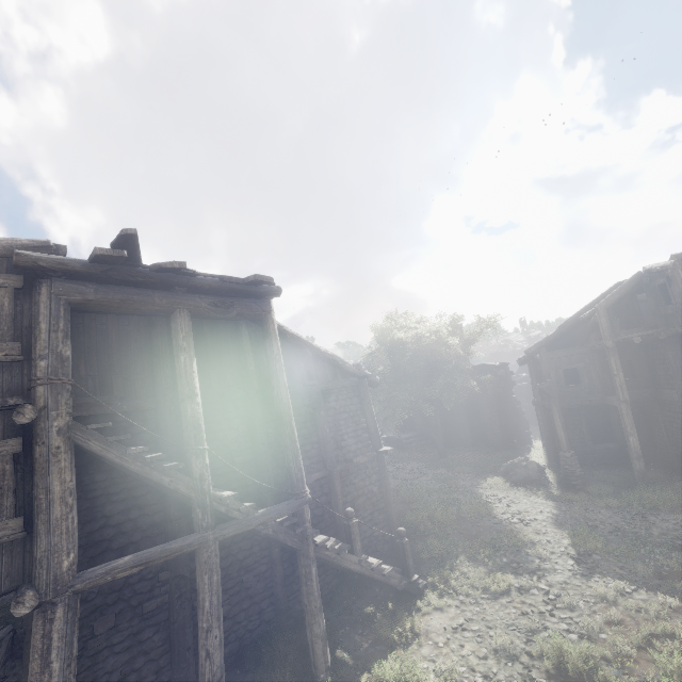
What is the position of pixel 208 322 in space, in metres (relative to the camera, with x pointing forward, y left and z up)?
(10.23, 3.98, 0.56)

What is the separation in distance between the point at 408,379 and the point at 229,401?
56.1ft

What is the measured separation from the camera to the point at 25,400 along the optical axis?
5.72 meters

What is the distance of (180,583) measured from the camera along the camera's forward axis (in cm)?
812

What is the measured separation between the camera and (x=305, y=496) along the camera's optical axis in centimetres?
835

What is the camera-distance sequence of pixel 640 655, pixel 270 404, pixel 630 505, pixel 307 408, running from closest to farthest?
pixel 640 655, pixel 270 404, pixel 307 408, pixel 630 505

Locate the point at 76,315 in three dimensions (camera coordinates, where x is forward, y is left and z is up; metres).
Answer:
(8.16, 6.33, 0.60)

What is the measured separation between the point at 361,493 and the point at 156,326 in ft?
28.8

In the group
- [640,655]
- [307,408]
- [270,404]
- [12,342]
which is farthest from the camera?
[307,408]

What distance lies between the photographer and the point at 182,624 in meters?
7.88

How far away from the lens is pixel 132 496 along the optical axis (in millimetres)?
8023

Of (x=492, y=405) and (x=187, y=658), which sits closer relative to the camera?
(x=187, y=658)

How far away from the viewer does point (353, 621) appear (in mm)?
9375

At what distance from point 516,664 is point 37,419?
413 inches

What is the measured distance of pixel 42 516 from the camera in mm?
5391

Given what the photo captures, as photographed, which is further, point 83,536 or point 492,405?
point 492,405

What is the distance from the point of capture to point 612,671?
671cm

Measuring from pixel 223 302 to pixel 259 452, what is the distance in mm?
4697

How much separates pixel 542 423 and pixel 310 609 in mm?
19978

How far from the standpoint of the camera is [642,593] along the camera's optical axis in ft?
28.7

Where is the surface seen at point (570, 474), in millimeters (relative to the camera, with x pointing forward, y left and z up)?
(16469, -11091, -6459)

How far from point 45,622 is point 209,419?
496 cm

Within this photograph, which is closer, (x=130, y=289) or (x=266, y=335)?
(x=130, y=289)
